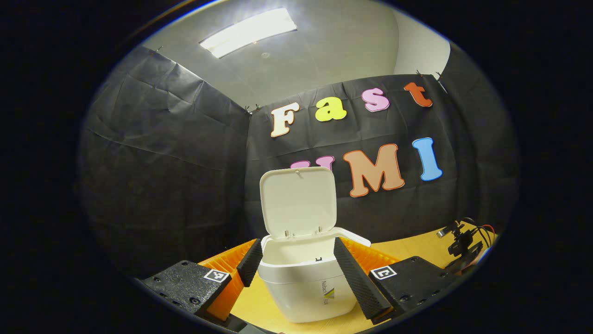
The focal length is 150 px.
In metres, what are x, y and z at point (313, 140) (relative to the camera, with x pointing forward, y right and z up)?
(0.918, 0.109, 0.201)

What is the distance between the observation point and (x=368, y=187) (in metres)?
0.74

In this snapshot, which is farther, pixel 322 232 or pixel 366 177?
pixel 366 177

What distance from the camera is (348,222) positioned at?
2.465ft

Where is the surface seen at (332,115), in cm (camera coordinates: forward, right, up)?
(89.7, 24.0, 39.7)

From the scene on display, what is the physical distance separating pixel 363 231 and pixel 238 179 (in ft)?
2.93

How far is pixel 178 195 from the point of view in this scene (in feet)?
1.65

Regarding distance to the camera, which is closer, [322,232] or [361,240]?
[361,240]

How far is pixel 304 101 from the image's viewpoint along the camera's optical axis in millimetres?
1014

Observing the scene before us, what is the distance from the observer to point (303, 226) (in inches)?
13.71

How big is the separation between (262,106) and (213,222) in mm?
1098

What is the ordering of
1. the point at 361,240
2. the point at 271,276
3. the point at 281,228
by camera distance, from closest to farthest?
the point at 271,276
the point at 361,240
the point at 281,228

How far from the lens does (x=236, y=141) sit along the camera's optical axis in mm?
990

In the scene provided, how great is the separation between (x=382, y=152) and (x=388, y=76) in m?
0.73

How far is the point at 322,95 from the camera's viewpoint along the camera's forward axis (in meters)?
0.96

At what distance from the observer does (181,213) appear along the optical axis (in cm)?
50.1

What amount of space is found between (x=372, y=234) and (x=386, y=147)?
56.6 centimetres

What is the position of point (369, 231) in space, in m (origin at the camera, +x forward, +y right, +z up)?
(0.692, 0.415, -0.411)

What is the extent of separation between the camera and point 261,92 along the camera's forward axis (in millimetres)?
1922

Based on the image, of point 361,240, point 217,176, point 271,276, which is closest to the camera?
point 271,276

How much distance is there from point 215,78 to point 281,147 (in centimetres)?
182.6

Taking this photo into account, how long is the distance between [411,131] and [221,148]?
1.19 m
